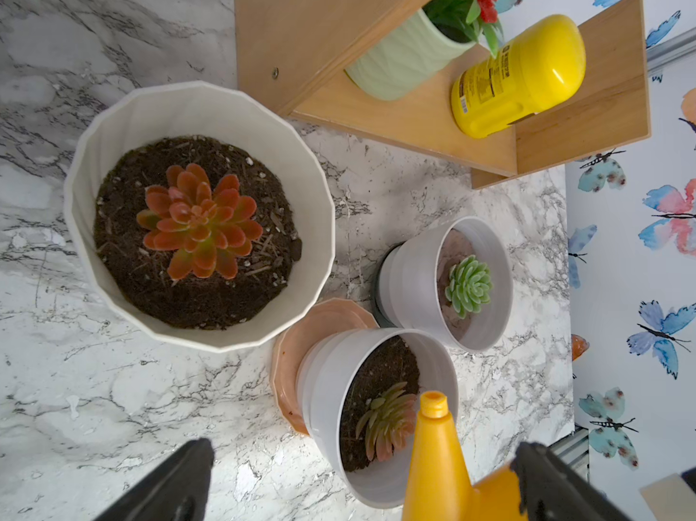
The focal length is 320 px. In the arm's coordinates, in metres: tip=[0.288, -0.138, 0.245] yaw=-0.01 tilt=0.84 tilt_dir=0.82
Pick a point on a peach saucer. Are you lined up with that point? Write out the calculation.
Peach saucer: at (292, 346)
Spot straight below the gripper: (200, 363)
Error right in the image ≈ 0.083 m
Error up in the image ≈ 0.009 m
Image right, in the arm's axes = (cos(yaw), sin(yaw)) = (cos(-0.01), sin(-0.01)) = (1.000, -0.010)
Image up, in the arm's axes = (-sin(yaw), cos(yaw)) = (0.010, 1.000)
Move = error right × image right + error up × image up = 0.083 × (1.000, -0.010) + 0.009 × (0.010, 1.000) = (0.083, 0.008) m
Target = tip + move = (0.288, -0.138) + (0.083, 0.008) = (0.371, -0.130) m
Distance to move = √(0.083² + 0.008²) = 0.083 m
Lined up (within 0.02 m)? 0.083 ≥ 0.02, so no
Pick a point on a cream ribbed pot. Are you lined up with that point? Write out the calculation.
Cream ribbed pot: at (198, 109)
Spot straight below the gripper: (200, 363)
Error right in the image ≈ -0.030 m
Error up in the image ≈ 0.153 m
Image right, in the arm's axes = (cos(yaw), sin(yaw)) = (cos(-0.01), sin(-0.01)) = (1.000, -0.010)
Image up, in the arm's axes = (-sin(yaw), cos(yaw)) = (0.010, 1.000)
Move = error right × image right + error up × image up = -0.030 × (1.000, -0.010) + 0.153 × (0.010, 1.000) = (-0.028, 0.153) m
Target = tip + move = (0.288, -0.138) + (-0.028, 0.153) = (0.260, 0.015) m
Distance to move = √((-0.028)² + 0.153²) = 0.156 m
Lined up (within 0.02 m)? 0.156 ≥ 0.02, so no
